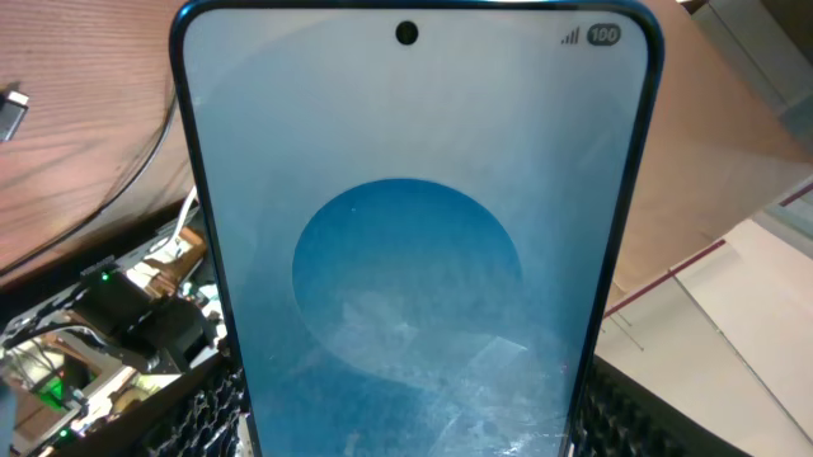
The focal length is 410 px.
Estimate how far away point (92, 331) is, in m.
0.460
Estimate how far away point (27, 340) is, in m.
0.442
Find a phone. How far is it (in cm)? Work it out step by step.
Position in the image: (416, 131)
Edges: (207, 228), (621, 228)
Size in the image = 621 - 207 = 414 px
True size ≈ 7.6 cm
Distance from the camera = focal length × true size / size in the image = 410 × 7.6 / 414 = 7.5 cm
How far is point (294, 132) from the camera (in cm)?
7.0
